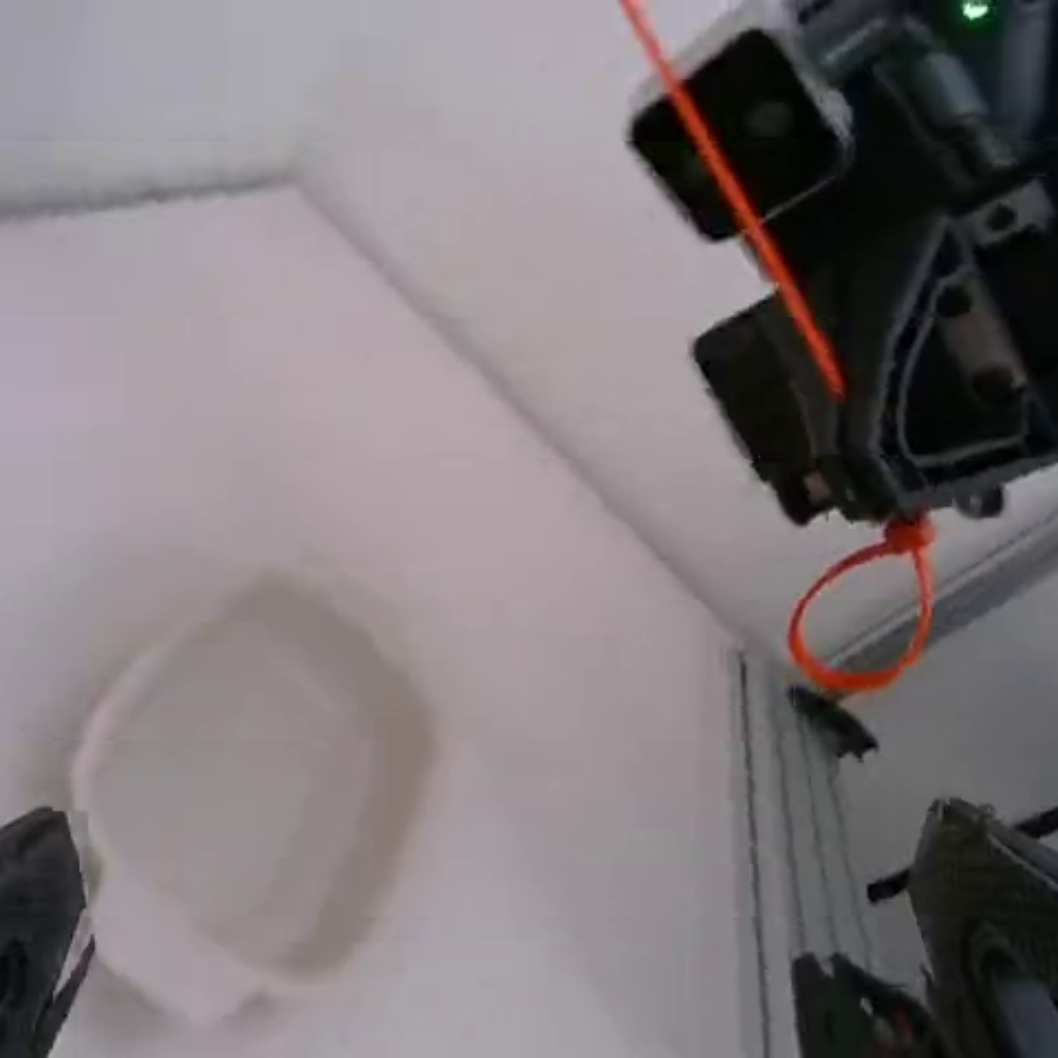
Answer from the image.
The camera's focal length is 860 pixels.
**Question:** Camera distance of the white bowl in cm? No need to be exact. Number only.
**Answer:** 39

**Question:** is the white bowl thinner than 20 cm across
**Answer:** yes

